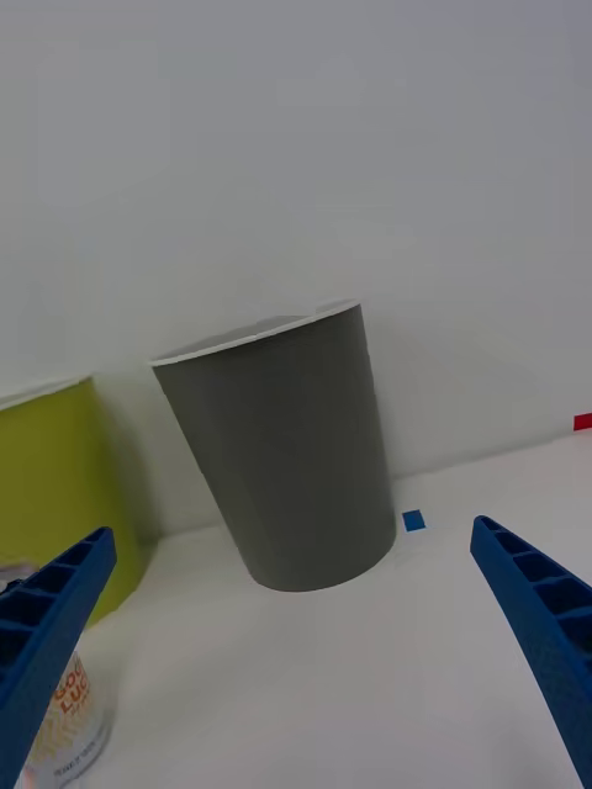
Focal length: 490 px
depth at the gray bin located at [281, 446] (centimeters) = 38
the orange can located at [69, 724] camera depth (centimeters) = 30
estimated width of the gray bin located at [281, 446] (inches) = 6
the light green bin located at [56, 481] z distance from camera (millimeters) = 441
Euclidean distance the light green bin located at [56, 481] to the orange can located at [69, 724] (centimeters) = 20
